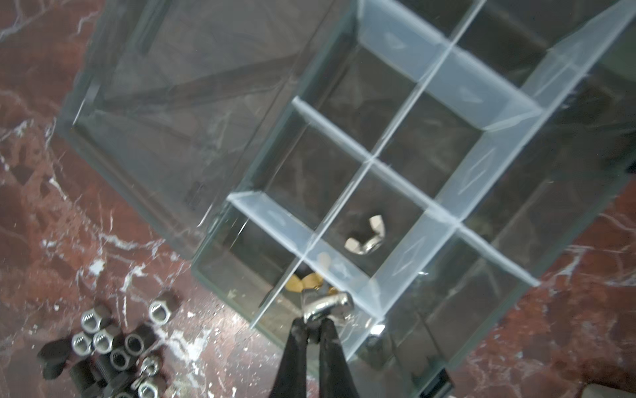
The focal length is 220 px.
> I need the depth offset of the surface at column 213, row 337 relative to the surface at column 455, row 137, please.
Depth difference is 0.053 m.
